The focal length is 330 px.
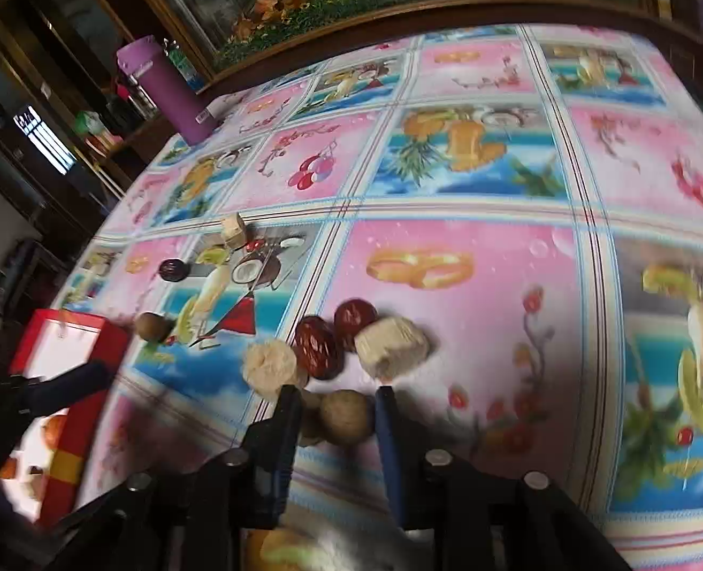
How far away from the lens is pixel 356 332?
12.7cm

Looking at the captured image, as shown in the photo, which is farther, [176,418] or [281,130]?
[281,130]

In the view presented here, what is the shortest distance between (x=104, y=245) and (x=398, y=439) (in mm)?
481

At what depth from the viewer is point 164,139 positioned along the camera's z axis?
4.231 ft

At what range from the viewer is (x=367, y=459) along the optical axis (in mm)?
115

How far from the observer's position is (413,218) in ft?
0.587

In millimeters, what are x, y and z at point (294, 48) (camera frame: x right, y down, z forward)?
(-197, -885, 978)

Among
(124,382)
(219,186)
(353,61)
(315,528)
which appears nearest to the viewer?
(315,528)

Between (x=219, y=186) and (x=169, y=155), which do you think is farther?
(x=169, y=155)

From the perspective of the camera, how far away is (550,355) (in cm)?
11.2

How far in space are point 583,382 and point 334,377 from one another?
106mm

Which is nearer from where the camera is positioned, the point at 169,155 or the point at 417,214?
the point at 417,214

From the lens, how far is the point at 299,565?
95 millimetres

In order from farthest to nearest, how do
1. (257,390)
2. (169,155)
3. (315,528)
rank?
(169,155), (257,390), (315,528)

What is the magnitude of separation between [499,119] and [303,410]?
0.782 feet

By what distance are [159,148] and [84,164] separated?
80.6cm

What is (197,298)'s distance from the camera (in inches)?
8.38

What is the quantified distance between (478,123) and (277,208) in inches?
6.50

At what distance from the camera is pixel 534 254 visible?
0.139 metres

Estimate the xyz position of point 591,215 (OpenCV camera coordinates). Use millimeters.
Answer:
(127, -39, 138)

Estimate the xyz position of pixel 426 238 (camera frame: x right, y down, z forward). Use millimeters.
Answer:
(39, -25, 168)

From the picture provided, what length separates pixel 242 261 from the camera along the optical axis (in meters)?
0.215

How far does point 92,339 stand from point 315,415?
10.49 inches
